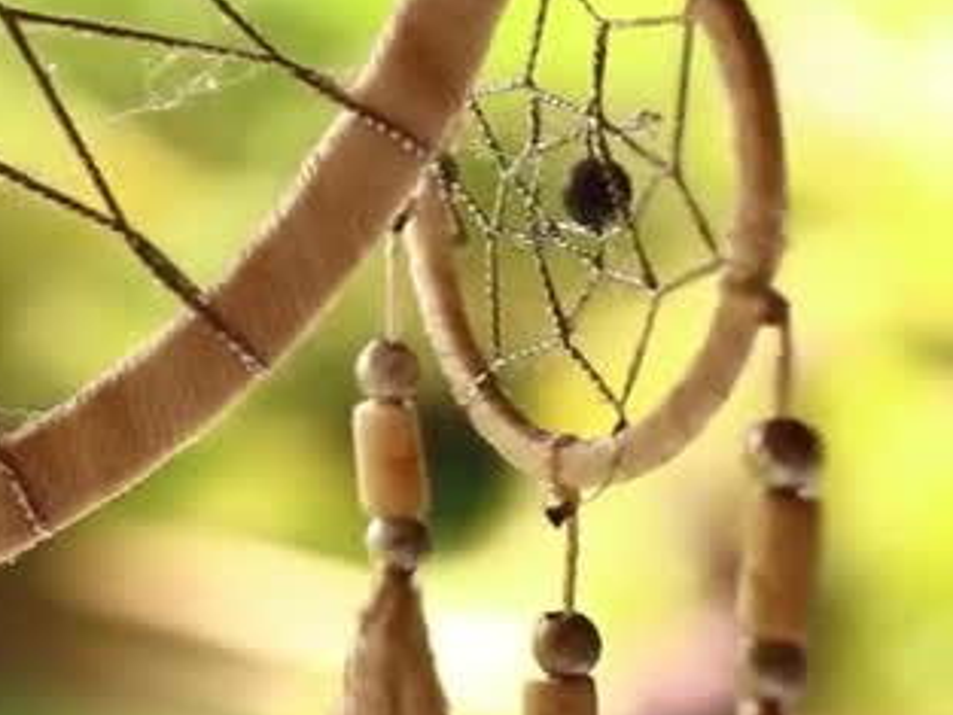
Input: Tell me the distance between the camera and the wooden bead at (780,567).
Output: 45.6 cm.
Input: So how far is the bead strand at (780,558) from the wooden bead at (780,567)?
Output: 0.1 cm.
Input: Work out how far the bead strand at (780,558) is from the camera's viewpoint.
Output: 45.6 cm.
